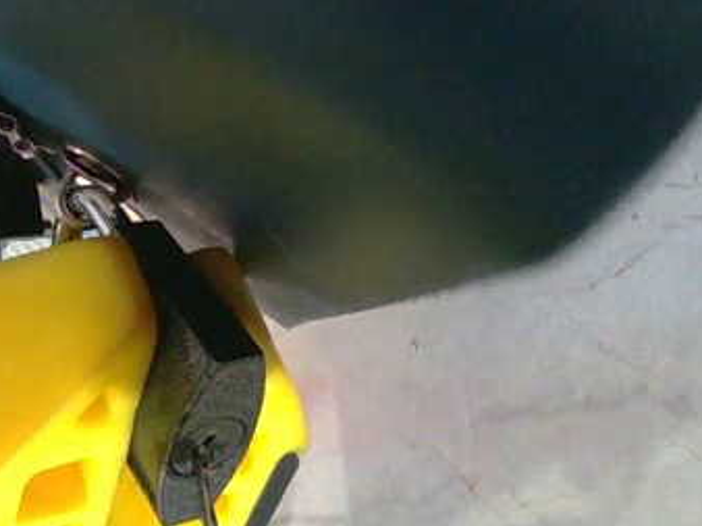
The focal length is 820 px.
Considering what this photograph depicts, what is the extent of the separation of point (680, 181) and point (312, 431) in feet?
0.681

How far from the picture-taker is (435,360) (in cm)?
25.6

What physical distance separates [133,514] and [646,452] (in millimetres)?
109

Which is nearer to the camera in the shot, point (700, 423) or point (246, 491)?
point (246, 491)

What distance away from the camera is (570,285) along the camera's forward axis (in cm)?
20.2

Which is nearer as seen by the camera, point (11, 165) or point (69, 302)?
point (69, 302)

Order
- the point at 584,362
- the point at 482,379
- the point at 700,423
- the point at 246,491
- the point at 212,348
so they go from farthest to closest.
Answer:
the point at 482,379 → the point at 584,362 → the point at 700,423 → the point at 246,491 → the point at 212,348

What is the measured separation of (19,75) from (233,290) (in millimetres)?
38

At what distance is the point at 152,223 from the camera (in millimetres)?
104

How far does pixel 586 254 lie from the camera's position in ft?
0.649

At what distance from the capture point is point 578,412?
195mm

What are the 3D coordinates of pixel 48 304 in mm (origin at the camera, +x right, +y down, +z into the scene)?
(-37, 5, 97)

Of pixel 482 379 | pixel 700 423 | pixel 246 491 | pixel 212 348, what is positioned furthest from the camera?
pixel 482 379

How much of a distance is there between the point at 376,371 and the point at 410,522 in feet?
0.184

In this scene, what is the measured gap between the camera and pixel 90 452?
0.097 meters

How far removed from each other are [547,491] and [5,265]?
14.6 cm

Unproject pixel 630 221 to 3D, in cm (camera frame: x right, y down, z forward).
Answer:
(5.9, -0.9, 18.6)

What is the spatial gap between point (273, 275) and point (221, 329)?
23mm

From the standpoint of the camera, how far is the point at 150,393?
10.0 centimetres

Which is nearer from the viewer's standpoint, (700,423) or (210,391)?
(210,391)

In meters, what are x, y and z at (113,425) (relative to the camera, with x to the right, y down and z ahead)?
(-0.030, 0.020, 0.098)

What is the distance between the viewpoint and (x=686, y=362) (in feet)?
0.549

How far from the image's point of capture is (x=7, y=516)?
3.67 inches
